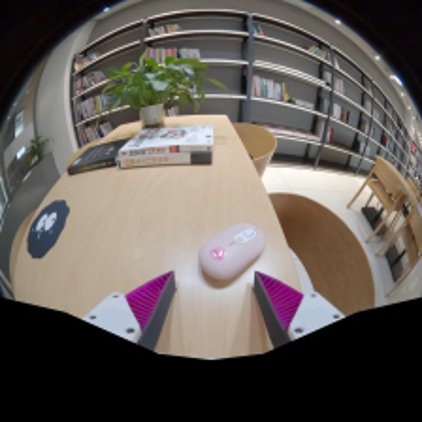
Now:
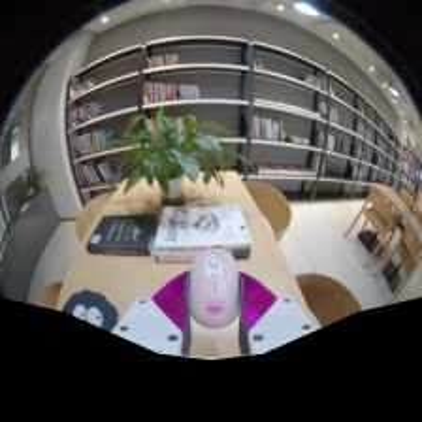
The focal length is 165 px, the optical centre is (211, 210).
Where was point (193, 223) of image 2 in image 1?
[160, 135]
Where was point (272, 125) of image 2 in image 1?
[274, 86]
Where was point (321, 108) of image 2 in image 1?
[326, 77]
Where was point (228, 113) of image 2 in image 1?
[230, 75]
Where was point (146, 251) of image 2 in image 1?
[112, 161]
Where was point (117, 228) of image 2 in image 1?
[96, 151]
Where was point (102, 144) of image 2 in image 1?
[104, 105]
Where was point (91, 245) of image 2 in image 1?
[71, 167]
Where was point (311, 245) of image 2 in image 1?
hidden
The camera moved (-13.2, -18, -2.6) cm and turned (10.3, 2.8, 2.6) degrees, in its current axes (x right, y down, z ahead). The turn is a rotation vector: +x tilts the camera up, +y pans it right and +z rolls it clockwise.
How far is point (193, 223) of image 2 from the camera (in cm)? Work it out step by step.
Match in image 1: (160, 135)
Lens distortion: too large to triangulate
Estimated depth: about 50.8 cm
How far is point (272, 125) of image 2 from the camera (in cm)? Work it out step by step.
Match in image 1: (274, 86)
Lens distortion: too large to triangulate
Estimated depth: about 165.6 cm
